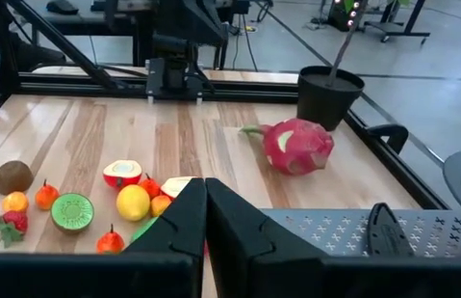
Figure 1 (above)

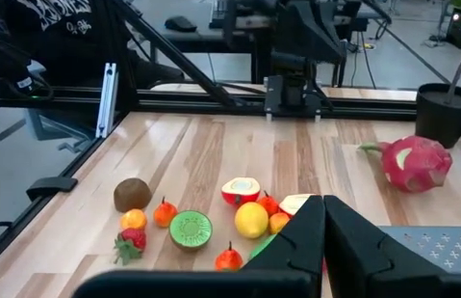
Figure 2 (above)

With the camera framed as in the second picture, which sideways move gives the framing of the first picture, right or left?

right

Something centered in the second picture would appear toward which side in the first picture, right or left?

left

